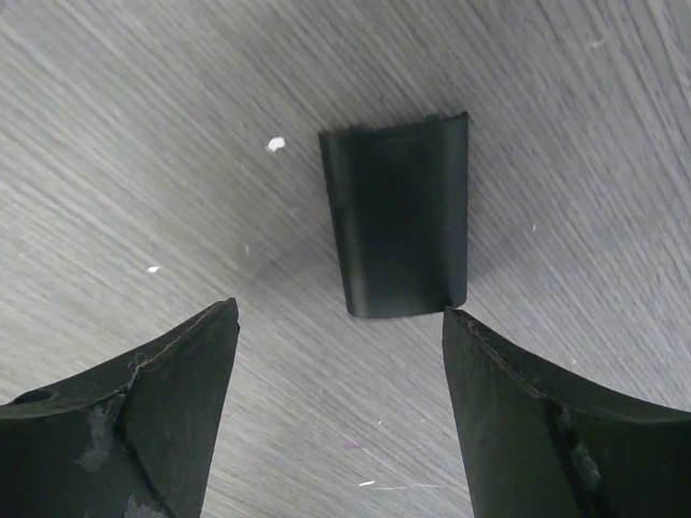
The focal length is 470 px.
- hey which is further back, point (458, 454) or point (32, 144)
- Point (458, 454).
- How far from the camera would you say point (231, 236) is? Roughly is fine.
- About 0.15 m.
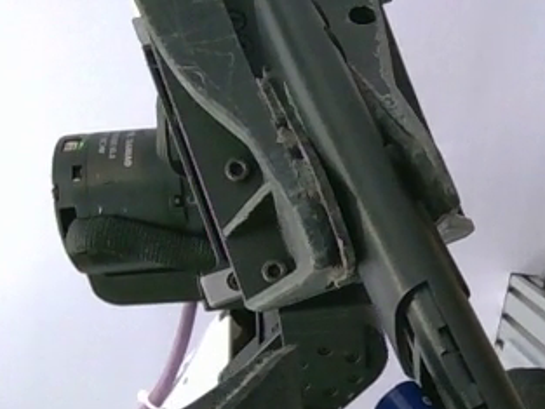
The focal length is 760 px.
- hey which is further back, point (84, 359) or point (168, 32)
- Point (84, 359).
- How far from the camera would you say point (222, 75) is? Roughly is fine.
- About 0.19 m.
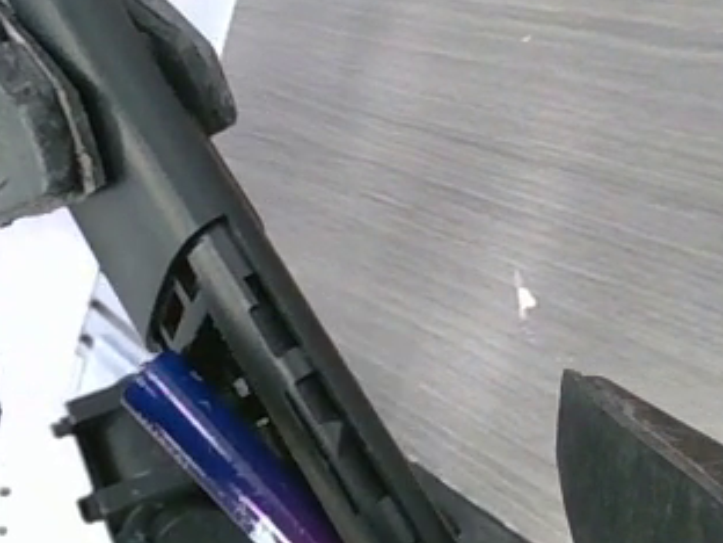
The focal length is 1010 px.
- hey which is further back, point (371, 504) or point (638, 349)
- Point (638, 349).
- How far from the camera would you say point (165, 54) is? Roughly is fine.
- About 0.14 m.
